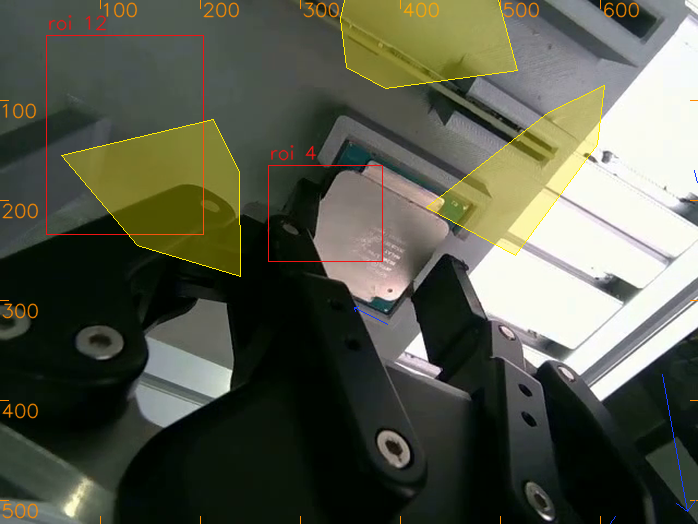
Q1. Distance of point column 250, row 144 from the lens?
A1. Around 14.7 centimeters.

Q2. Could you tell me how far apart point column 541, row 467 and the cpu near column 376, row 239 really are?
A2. Around 8.9 centimeters.

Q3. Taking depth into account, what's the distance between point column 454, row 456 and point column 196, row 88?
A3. Around 12.9 centimeters.

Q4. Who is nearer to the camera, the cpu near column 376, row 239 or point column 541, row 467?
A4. Point column 541, row 467.

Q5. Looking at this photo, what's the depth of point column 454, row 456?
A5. Around 7.5 centimeters.

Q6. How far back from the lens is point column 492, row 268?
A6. Around 17.6 centimeters.

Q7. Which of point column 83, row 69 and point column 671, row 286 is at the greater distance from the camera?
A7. Point column 671, row 286.

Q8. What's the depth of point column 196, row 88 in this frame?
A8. Around 13.9 centimeters.

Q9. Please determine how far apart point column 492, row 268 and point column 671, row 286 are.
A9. Around 7.6 centimeters.

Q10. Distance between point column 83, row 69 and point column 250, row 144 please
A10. Around 5.7 centimeters.

